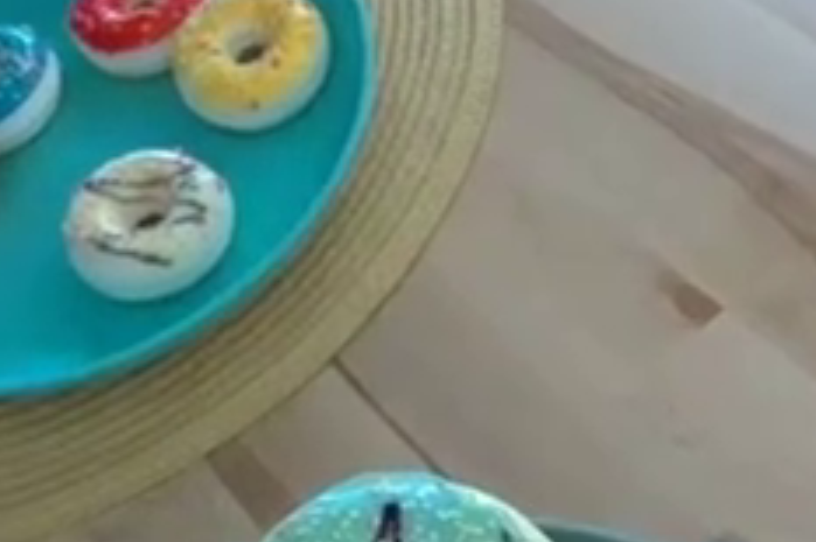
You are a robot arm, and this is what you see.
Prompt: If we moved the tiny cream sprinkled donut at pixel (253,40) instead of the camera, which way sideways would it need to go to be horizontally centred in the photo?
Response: right

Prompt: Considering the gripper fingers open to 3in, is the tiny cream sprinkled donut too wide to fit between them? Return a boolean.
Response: false

